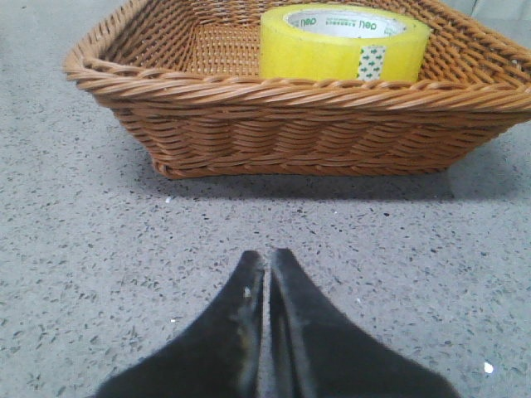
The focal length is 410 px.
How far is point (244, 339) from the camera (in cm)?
6.7
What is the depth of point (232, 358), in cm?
6.0
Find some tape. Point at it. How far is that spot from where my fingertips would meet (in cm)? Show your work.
Where the fingertips would meet: at (264, 298), depth ≈ 11.6 cm
Tape: at (342, 43), depth ≈ 23.4 cm
Ahead = object depth − fingertip depth = 23.4 − 11.6 = 11.8 cm
Right of the fingertips ≈ 4.4 cm
Down from the fingertips ≈ -11.2 cm
Distance = √(ahead² + right² + down²) = √(11.8² + 4.4² + (-11.2)²) = 16.9 cm
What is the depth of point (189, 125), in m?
0.191
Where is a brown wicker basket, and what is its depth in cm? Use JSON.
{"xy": [282, 124], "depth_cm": 19.3}
